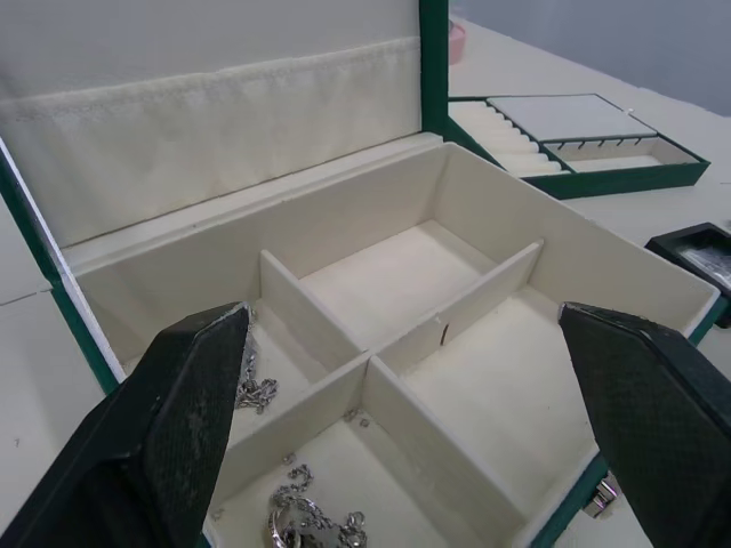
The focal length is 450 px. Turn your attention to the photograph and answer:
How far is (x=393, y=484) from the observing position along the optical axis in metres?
0.174

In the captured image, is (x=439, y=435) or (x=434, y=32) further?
(x=434, y=32)

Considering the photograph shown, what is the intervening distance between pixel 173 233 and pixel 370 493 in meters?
0.131

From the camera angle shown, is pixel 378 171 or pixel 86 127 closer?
pixel 86 127

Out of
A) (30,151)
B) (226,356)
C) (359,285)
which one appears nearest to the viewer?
(226,356)

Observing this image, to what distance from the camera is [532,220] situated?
264 millimetres

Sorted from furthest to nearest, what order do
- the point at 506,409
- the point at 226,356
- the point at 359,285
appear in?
the point at 359,285, the point at 506,409, the point at 226,356

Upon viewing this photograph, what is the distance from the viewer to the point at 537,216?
0.856ft

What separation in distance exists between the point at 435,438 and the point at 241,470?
0.230 feet

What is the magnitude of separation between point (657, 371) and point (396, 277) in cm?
20.1

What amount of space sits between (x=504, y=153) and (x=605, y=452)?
0.344 meters

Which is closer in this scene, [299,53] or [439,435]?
[439,435]

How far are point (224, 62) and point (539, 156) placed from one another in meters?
0.284

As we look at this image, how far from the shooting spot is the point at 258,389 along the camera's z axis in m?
0.198

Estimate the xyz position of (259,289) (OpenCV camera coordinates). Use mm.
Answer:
(-55, 9, 233)

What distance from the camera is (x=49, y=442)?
0.582 ft

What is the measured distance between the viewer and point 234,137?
0.722 feet

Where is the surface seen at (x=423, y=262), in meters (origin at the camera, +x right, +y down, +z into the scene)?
(0.035, -0.006, 0.282)

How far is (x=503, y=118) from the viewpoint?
443mm

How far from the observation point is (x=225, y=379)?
3.33 inches

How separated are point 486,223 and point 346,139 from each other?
0.102 meters

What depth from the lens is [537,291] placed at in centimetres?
27.1

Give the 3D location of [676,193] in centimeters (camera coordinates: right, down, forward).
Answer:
(28.3, -7.1, 40.7)
